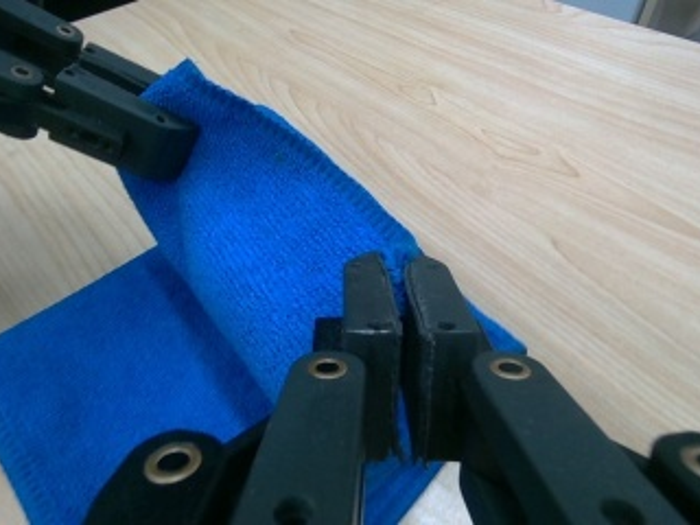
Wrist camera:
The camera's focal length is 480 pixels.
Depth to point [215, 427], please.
166 millimeters
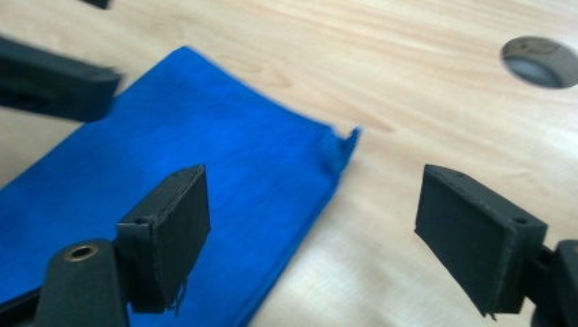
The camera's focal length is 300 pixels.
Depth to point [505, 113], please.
179 millimeters
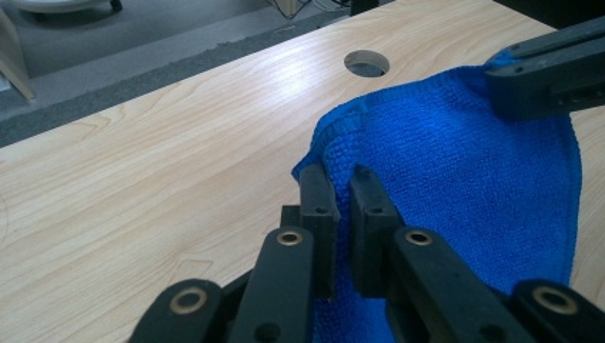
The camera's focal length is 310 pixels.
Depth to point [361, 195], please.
84 millimeters
